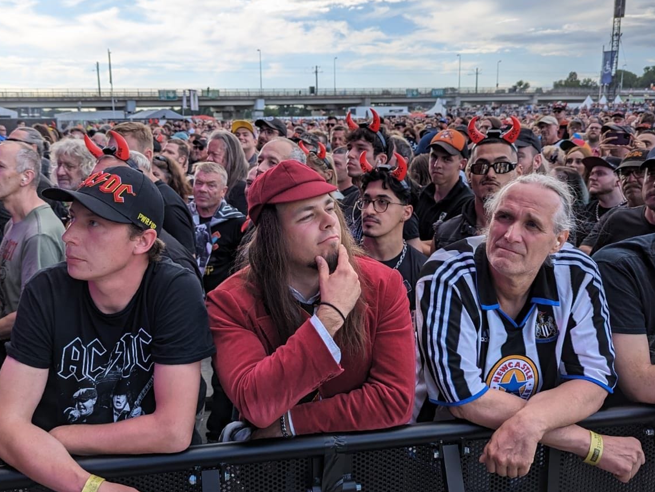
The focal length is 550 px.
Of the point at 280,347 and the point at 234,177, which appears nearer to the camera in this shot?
the point at 280,347

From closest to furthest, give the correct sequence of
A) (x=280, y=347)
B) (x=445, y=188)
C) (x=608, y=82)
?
(x=280, y=347)
(x=445, y=188)
(x=608, y=82)

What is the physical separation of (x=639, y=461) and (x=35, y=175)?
12.2 feet

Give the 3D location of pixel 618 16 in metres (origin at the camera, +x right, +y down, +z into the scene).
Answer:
(37.03, -29.41, 73.06)

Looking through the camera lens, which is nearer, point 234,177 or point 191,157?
point 234,177

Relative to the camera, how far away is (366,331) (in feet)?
6.82

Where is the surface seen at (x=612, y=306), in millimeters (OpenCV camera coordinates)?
(1184, 251, 2385)

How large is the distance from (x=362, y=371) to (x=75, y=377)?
42.2 inches

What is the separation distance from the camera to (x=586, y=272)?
7.54ft

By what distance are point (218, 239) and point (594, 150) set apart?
7.75 meters

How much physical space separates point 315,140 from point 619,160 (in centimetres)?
428

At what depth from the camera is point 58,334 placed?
6.27 feet

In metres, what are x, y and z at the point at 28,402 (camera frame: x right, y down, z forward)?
(-1.06, 0.55, 1.85)

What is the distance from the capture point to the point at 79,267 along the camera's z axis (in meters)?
1.92

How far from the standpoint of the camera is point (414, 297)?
3.18 metres

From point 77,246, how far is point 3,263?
1744mm

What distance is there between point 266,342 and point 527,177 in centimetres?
133

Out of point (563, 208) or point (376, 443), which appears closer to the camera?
point (376, 443)

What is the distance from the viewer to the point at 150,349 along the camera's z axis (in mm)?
2004

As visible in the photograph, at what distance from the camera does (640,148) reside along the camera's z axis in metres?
6.03

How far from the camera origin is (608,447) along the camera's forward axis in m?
2.14

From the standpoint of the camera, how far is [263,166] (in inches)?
187

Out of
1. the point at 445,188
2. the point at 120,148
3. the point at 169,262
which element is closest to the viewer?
the point at 169,262
